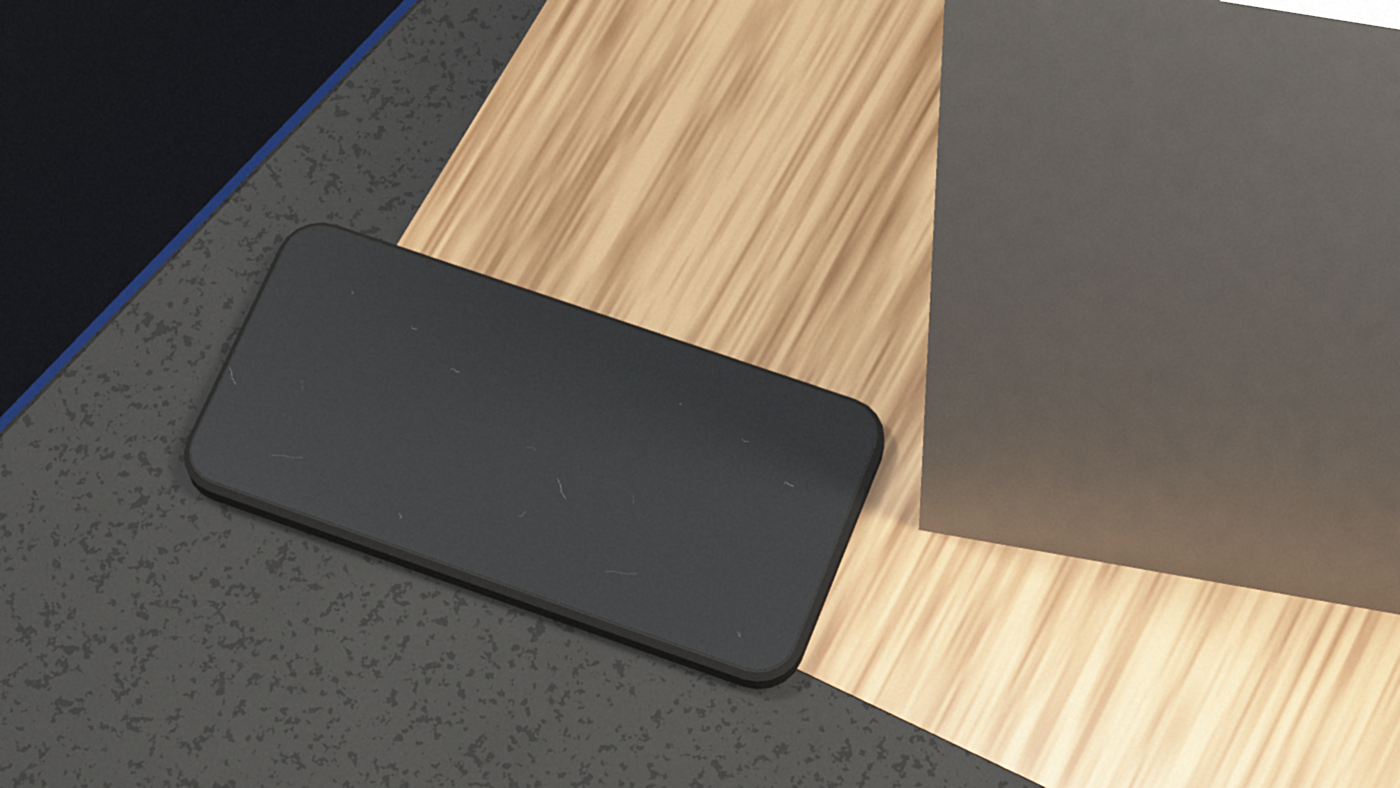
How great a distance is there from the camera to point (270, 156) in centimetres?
87.8

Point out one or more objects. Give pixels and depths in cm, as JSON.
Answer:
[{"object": "phone", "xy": [538, 453], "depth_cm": 83.3}]

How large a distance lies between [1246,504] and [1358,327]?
92mm

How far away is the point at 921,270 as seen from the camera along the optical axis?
858 millimetres

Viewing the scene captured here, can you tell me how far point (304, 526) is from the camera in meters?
0.831

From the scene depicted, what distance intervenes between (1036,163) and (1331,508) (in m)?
0.146

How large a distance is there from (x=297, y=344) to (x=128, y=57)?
76.0cm

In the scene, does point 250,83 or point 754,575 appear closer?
point 754,575

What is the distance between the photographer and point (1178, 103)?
636mm

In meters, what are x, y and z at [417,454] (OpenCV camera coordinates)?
(-0.063, 0.014, 0.834)

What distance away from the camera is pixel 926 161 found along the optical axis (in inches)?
34.22

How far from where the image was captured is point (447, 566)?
823mm

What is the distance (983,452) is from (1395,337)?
0.114 metres

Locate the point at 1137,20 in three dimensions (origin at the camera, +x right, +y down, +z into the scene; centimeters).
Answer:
(7.2, -6.1, 61.4)

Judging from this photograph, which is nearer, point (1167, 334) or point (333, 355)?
point (1167, 334)

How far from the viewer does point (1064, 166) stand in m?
0.664

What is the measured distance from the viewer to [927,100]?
2.874 feet

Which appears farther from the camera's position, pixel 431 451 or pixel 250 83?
pixel 250 83
